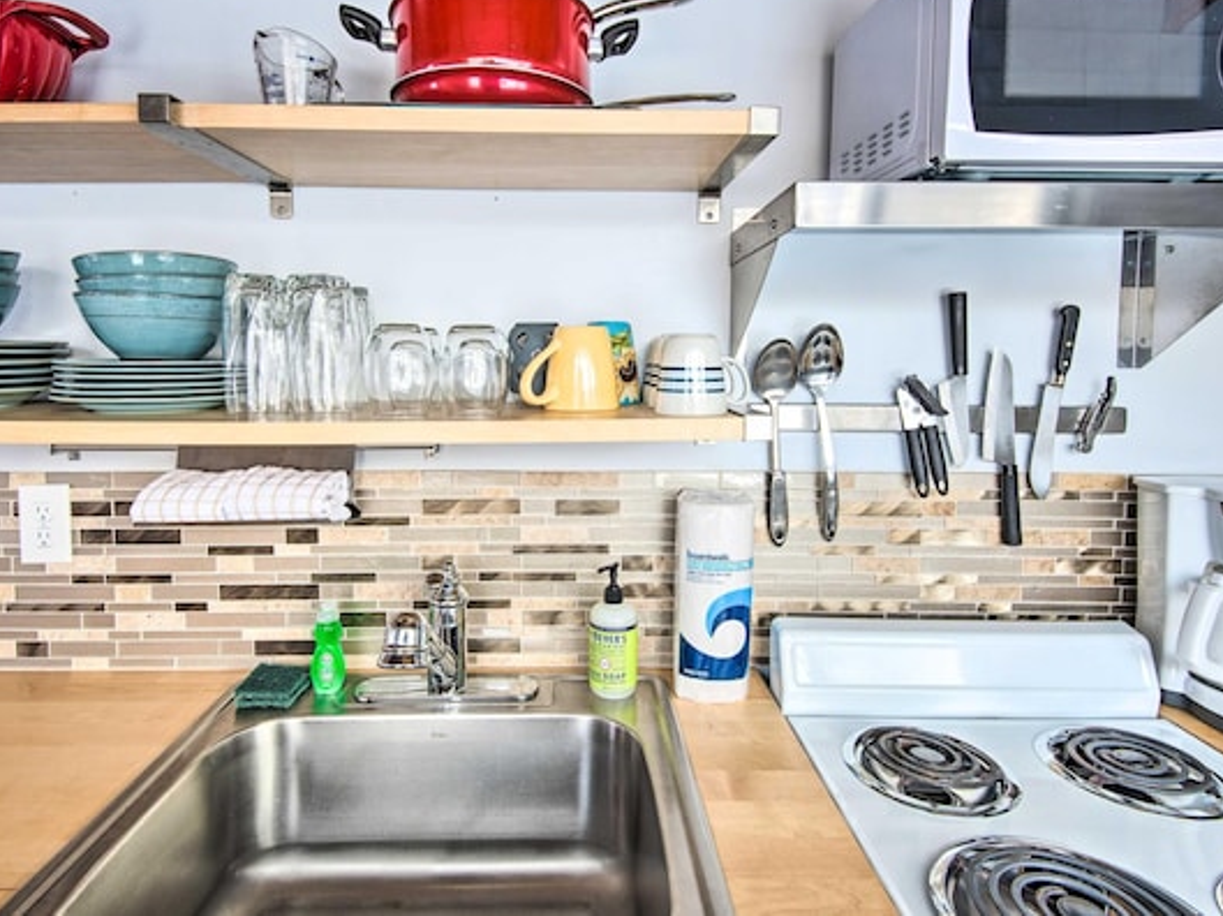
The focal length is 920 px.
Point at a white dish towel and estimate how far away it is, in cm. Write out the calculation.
Position in the image: (243, 496)
Endpoints: (135, 500), (352, 493)
Apparent size = √((352 − 135)² + (500 − 493)²) = 217 px
Actual size ≈ 28.0 cm
Depth = focal length × actual size / apparent size = 920 × 28.0 / 217 = 118.7 cm
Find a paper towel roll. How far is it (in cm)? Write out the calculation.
Position in the image: (713, 595)
Endpoints: (710, 702), (715, 491)
Apparent size = √((715 − 710)² + (702 − 491)²) = 211 px
Actual size ≈ 27.0 cm
Depth = focal length × actual size / apparent size = 920 × 27.0 / 211 = 117.7 cm
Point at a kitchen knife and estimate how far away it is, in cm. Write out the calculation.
Position in the image: (1004, 442)
Endpoints: (995, 350), (1013, 544)
Apparent size = √((1013 − 995)² + (544 − 350)²) = 195 px
Actual size ≈ 26.8 cm
Depth = focal length × actual size / apparent size = 920 × 26.8 / 195 = 126.4 cm
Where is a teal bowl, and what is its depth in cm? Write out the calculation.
Position in the image: (151, 264)
Endpoints: (72, 262), (234, 264)
Apparent size = √((234 − 72)² + (264 − 262)²) = 162 px
Actual size ≈ 18.7 cm
Depth = focal length × actual size / apparent size = 920 × 18.7 / 162 = 106.2 cm
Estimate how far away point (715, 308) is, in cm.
126.7
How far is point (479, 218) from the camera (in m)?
1.252
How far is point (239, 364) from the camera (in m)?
1.089
